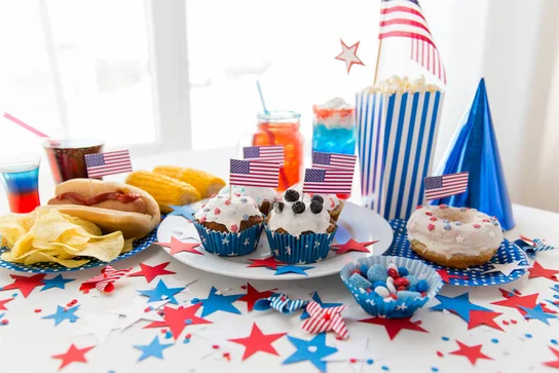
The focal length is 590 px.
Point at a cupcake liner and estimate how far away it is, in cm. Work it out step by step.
Pixel: (401, 302)
Endpoints: (346, 287), (442, 286)
Apparent size = √((442 − 346)² + (287 − 286)²) = 96 px
True size ≈ 8.4 cm
Depth = focal length × true size ÷ apparent size = 590 × 8.4 ÷ 96 = 51.6 cm
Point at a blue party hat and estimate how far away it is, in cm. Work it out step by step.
Pixel: (478, 163)
Endpoints: (481, 79), (505, 229)
Apparent size = √((505 − 481)² + (229 − 79)²) = 152 px
True size ≈ 18.2 cm
Depth = focal length × true size ÷ apparent size = 590 × 18.2 ÷ 152 = 70.6 cm
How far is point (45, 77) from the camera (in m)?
0.910
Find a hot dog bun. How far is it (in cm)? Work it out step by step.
Pixel: (107, 213)
Endpoints: (56, 190), (159, 222)
Apparent size = √((159 − 56)² + (222 − 190)²) = 108 px
True size ≈ 11.8 cm
Depth = focal length × true size ÷ apparent size = 590 × 11.8 ÷ 108 = 64.5 cm
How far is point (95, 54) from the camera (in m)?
0.964
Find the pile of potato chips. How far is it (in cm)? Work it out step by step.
Pixel: (57, 239)
Endpoints: (0, 233), (132, 247)
Apparent size = √((132 − 0)² + (247 − 233)²) = 133 px
True size ≈ 13.3 cm
Depth = focal length × true size ÷ apparent size = 590 × 13.3 ÷ 133 = 59.0 cm
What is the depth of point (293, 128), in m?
0.770
